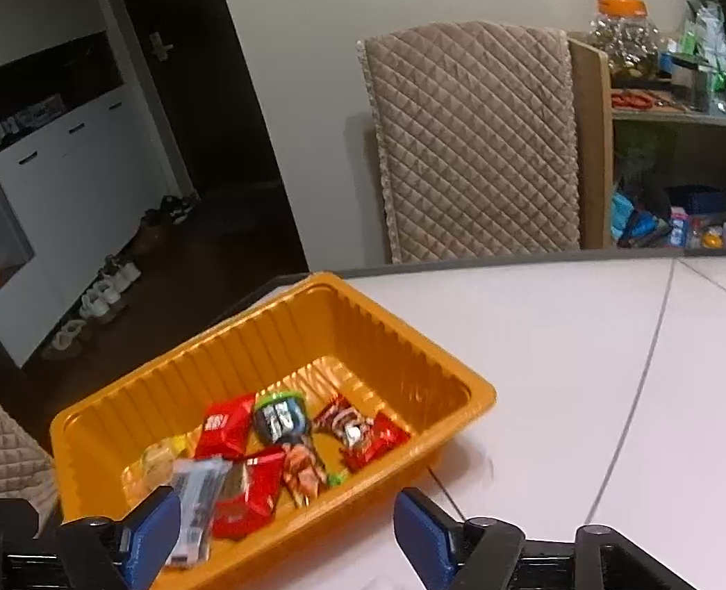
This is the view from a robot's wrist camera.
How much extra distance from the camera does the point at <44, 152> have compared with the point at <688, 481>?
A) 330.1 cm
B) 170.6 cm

B

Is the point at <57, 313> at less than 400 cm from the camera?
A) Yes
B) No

A

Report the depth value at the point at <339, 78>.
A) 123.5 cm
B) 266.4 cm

A

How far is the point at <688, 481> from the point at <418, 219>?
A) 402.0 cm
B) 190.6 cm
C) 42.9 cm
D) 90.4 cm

D

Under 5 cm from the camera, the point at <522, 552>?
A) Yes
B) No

B

